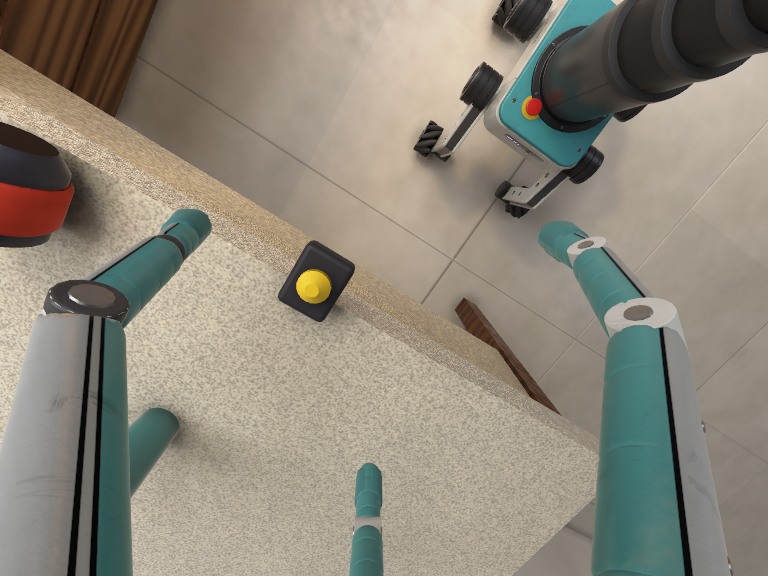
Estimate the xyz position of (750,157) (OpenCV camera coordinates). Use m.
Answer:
(1.237, -0.441, 1.158)

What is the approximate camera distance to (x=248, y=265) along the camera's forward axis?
44.5 cm

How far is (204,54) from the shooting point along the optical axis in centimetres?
103.9

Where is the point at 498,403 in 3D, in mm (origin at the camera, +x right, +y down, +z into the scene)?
(172, 174, 516)

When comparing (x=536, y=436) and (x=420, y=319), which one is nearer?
(x=536, y=436)

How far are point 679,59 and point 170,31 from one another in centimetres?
125.9

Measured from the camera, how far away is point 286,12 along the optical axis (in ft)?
3.315

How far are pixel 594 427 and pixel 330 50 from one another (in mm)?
1765

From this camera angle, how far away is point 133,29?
38.34 inches

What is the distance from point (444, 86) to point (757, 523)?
8.205ft

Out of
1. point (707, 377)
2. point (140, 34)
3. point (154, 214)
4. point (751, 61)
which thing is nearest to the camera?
point (154, 214)

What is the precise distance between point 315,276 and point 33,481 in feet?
1.147

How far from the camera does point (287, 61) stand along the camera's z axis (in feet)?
3.440

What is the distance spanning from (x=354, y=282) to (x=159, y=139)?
2.985 feet

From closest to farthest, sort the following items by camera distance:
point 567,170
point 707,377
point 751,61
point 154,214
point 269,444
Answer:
point 154,214 < point 269,444 < point 567,170 < point 751,61 < point 707,377

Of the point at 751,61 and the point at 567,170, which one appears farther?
the point at 751,61

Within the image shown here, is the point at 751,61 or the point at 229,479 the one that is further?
the point at 751,61

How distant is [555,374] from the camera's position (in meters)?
1.403

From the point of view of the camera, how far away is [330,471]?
0.550 m

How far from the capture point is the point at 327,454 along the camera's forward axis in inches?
21.25

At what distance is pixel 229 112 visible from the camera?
108.8 centimetres

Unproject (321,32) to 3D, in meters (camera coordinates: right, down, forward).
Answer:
(-0.187, -0.765, 1.027)

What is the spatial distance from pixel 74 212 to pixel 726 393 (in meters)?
2.160
